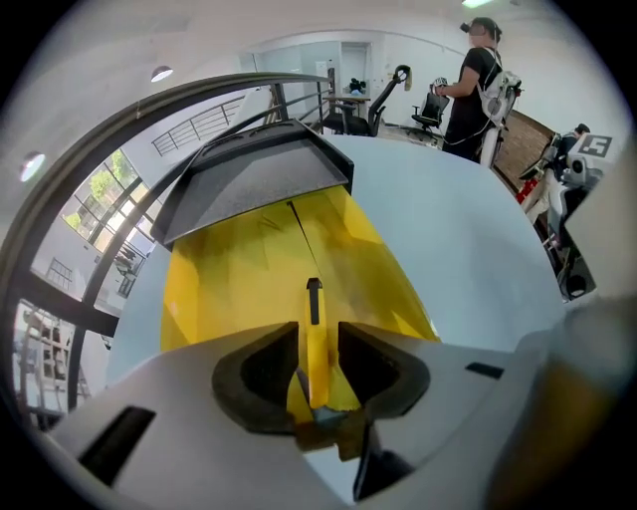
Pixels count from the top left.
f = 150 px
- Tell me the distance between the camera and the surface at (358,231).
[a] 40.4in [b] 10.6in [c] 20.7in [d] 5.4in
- d
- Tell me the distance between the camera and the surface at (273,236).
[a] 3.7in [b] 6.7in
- b
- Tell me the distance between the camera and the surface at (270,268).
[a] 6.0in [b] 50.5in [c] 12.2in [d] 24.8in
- a
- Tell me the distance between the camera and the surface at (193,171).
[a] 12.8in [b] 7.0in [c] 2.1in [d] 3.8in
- b
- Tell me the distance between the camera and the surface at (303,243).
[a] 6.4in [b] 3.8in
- a
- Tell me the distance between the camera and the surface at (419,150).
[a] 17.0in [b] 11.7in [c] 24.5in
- b
